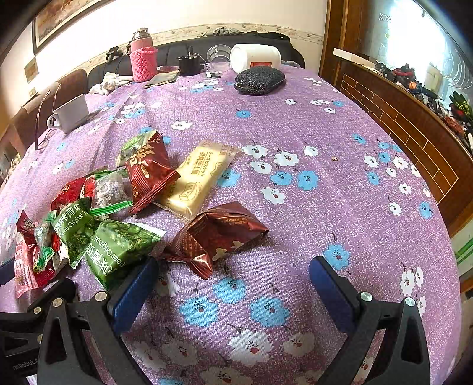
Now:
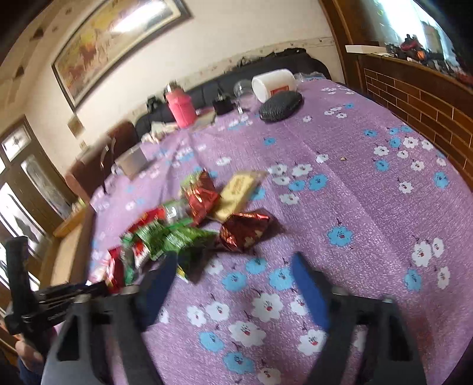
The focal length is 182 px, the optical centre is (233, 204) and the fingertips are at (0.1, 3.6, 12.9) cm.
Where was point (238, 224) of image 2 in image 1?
[210, 230]
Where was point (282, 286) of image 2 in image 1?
[270, 321]
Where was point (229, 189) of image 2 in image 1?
[189, 165]
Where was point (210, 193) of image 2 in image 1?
[164, 168]
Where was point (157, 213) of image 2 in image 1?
[85, 186]
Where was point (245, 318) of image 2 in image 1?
[221, 362]
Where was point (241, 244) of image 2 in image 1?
[210, 257]
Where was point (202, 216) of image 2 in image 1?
[147, 200]
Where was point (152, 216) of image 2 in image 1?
[78, 188]
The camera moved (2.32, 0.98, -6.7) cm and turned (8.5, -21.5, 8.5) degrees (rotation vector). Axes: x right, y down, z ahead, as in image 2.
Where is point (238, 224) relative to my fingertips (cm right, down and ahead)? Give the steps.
Match in image 1: (210, 230)
Lens distortion: small
Without the rotation = (210, 230) rotated by (-8.5, 21.5, -8.5) degrees = (286, 258)
Parallax in x = 286 - 238 = 48 px
Pixels from centre = 286 - 233 = 53 px
Depth = (focal length · move right - pixels from centre · move ahead) / parallax = (182 · 2.32 - 53 · (-6.7)) / 48 = (422.24 - (-355.1)) / 48 = 777.34 / 48 = 16.2 cm
Right of the camera = (x - centre x) · depth / focal length = (238 - 233) · 16.2 / 182 = 0.4 cm
Down from the camera = (y - centre y) · depth / focal length = (224 - 204) · 16.2 / 182 = 1.8 cm
Offset = (right, down, depth) - fingertips = (0.4, 1.8, 16.2) - (0.1, 3.6, 12.9) = (0.3, -1.8, 3.3) cm
Would the fingertips close on that exact spot? no
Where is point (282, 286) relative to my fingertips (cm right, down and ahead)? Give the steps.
Match in image 1: (270, 321)
Lens distortion: significant, but it mostly cancels in the depth
Without the rotation = (270, 321) rotated by (-8.5, 21.5, -8.5) degrees = (390, 379)
Parallax in x = 390 - 282 = 108 px
Pixels from centre = 390 - 233 = 157 px
Depth = (focal length · move right - pixels from centre · move ahead) / parallax = (182 · 2.32 - 157 · (-6.7)) / 108 = (422.24 - (-1051.9)) / 108 = 1474.14 / 108 = 13.6 cm
Right of the camera ≈ 4.0 cm
Down from the camera ≈ 6.8 cm
Offset = (right, down, depth) - fingertips = (4.0, 6.8, 13.6) - (0.1, 3.6, 12.9) = (3.9, 3.2, 0.7) cm
Would the fingertips close on that exact spot? no
